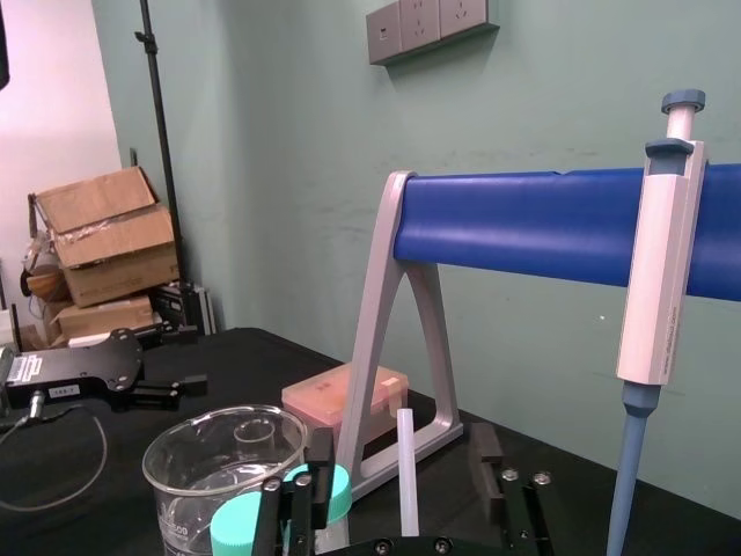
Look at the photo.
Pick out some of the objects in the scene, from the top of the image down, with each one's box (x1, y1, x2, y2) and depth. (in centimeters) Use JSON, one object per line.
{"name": "grey wall socket", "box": [398, 0, 440, 51], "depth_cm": 75.9}
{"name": "grey wall socket", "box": [366, 2, 402, 64], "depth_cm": 82.1}
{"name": "tube with turquoise cap", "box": [607, 89, 706, 556], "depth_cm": 21.5}
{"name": "cardboard box", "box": [34, 167, 178, 307], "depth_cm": 167.3}
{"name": "cardboard box", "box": [56, 297, 154, 339], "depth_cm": 169.0}
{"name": "pink plastic box", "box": [281, 364, 409, 447], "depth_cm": 46.5}
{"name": "glass beaker", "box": [142, 405, 307, 556], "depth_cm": 30.1}
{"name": "tube with turquoise cap", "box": [211, 466, 352, 556], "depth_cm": 20.0}

